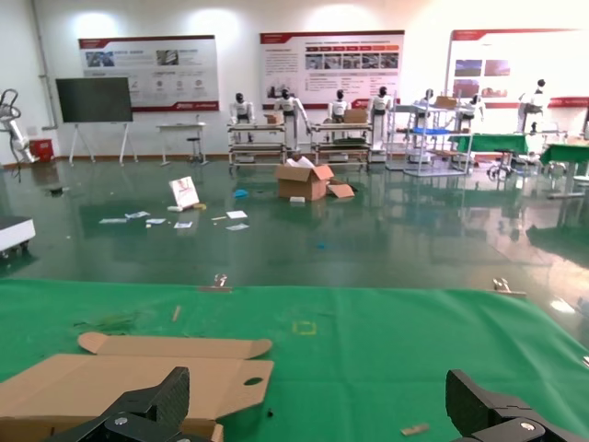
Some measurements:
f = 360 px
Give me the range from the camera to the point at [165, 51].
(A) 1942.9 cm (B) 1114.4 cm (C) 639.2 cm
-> (C) 639.2 cm
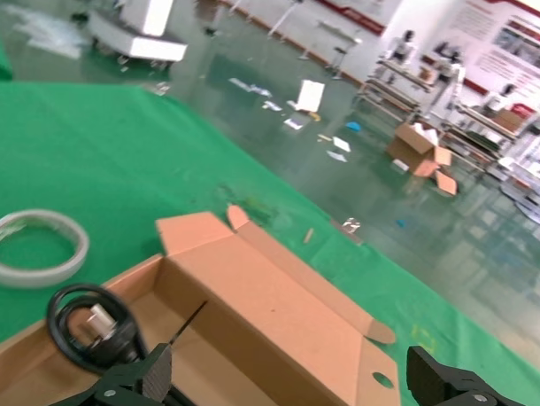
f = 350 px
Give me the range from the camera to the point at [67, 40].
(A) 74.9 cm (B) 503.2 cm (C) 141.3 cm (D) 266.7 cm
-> (D) 266.7 cm
